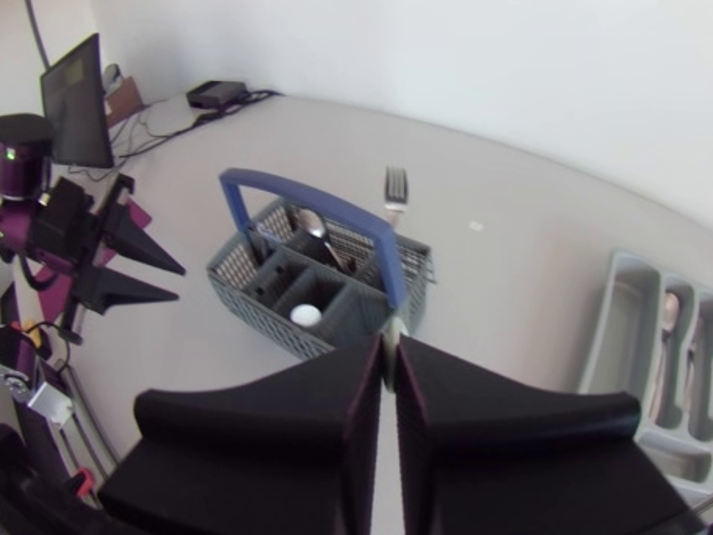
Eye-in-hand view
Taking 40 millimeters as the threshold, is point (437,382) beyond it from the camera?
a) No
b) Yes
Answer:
b
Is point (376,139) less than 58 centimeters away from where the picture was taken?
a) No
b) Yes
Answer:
a
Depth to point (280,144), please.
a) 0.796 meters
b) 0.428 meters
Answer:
a
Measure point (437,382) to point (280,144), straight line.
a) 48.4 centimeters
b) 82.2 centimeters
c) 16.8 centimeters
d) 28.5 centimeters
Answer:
b
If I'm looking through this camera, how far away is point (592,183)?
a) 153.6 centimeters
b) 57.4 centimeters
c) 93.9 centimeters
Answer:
b
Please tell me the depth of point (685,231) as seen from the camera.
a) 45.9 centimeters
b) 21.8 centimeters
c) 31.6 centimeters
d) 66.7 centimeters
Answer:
a
